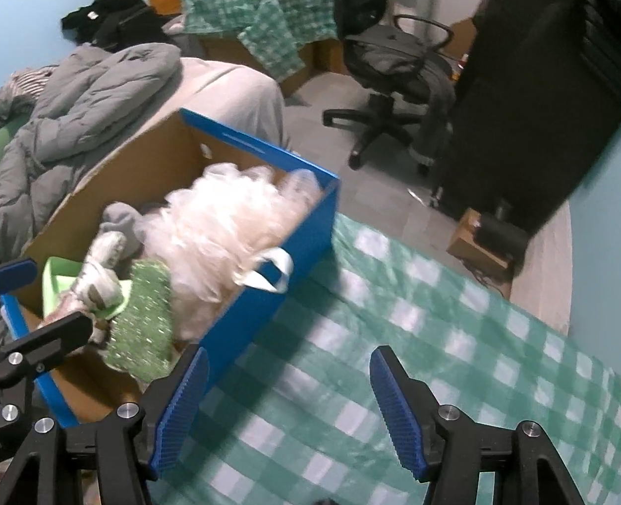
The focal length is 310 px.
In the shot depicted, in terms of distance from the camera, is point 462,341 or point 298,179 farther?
point 462,341

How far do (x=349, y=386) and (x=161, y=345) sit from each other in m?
0.173

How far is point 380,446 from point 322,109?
1653mm

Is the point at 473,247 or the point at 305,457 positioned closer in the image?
the point at 305,457

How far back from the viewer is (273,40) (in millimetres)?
1207

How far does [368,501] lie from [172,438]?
0.245m

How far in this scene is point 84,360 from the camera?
260mm

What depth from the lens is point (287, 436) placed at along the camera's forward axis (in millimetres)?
243

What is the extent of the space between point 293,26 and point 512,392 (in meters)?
1.746

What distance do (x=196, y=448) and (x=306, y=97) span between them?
1785mm

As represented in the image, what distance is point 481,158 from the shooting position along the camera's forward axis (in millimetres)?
903

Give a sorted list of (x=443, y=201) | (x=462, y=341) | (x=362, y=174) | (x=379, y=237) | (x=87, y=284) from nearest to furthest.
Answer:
1. (x=87, y=284)
2. (x=462, y=341)
3. (x=379, y=237)
4. (x=443, y=201)
5. (x=362, y=174)

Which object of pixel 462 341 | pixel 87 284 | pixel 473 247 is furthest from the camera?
pixel 473 247

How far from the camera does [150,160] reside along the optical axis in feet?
1.042

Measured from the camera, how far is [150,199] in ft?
1.130

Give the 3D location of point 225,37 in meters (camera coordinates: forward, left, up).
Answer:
(1.315, 0.430, 1.176)

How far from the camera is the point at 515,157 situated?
80.3cm

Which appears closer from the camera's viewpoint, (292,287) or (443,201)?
(292,287)

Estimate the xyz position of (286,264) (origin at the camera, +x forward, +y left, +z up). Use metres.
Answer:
(0.180, 0.014, -0.007)

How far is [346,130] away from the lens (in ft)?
4.853

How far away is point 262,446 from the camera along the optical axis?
0.778ft

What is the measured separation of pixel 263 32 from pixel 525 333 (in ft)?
4.931

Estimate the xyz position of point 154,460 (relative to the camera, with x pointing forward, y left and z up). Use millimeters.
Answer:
(55, 38, -51)
